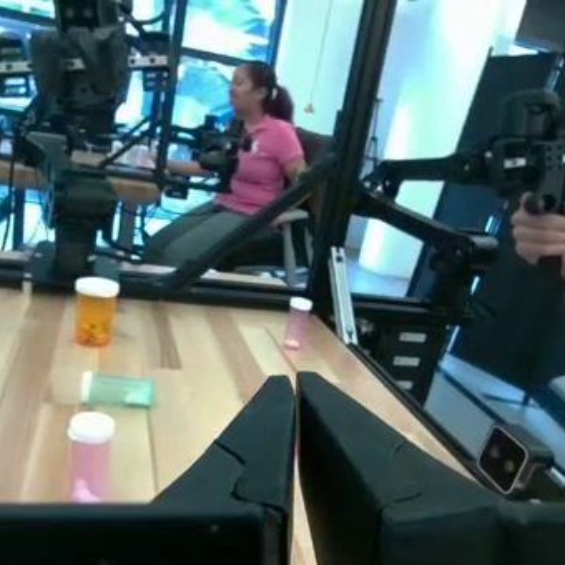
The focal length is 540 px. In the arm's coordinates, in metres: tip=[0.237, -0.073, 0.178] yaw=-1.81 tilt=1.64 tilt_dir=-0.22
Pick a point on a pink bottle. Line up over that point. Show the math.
Pink bottle: at (90, 431)
Spot straight below the gripper: below the picture
Offset right in the picture ≈ -0.082 m
Offset up in the picture ≈ 0.195 m
Picture right, in the arm's axes = (cos(yaw), sin(yaw)) = (cos(-1.81), sin(-1.81)) = (-0.237, -0.972)
Picture up, in the arm's axes = (-sin(yaw), cos(yaw)) = (0.972, -0.237)
Move = offset right × picture right + offset up × picture up = -0.082 × (-0.237, -0.972) + 0.195 × (0.972, -0.237) = (0.209, 0.033) m
New position = tip + move = (0.237, -0.073) + (0.209, 0.033) = (0.446, -0.040) m
Length of the move = √(0.209² + 0.033²) = 0.212 m
Lined up before the move (within 0.02 m)? 0.212 ≥ 0.02, so no
